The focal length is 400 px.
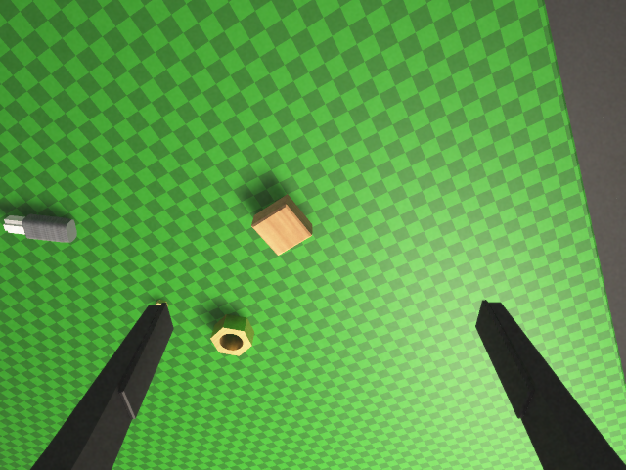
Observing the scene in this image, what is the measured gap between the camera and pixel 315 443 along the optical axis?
18.17 inches

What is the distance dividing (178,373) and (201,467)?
0.576ft

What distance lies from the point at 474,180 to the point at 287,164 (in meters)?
0.14

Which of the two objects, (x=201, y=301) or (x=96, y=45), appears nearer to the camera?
(x=96, y=45)

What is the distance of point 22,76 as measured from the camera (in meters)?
0.25

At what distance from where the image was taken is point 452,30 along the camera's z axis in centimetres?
23.5

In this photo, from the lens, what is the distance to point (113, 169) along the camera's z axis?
0.28 m

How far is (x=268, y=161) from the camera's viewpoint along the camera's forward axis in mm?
280

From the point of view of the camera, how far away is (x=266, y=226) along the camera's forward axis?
0.29 meters

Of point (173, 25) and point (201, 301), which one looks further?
point (201, 301)

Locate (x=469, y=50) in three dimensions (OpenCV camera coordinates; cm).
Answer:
(9.4, -11.2, 24.0)

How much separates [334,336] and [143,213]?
197 millimetres

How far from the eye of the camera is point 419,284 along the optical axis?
1.102ft

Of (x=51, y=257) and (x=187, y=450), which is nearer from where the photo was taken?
(x=51, y=257)

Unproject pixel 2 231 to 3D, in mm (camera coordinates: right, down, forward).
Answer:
(-246, -3, 315)

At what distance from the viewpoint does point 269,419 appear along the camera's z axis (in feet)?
1.44

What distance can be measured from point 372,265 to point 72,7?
264 millimetres
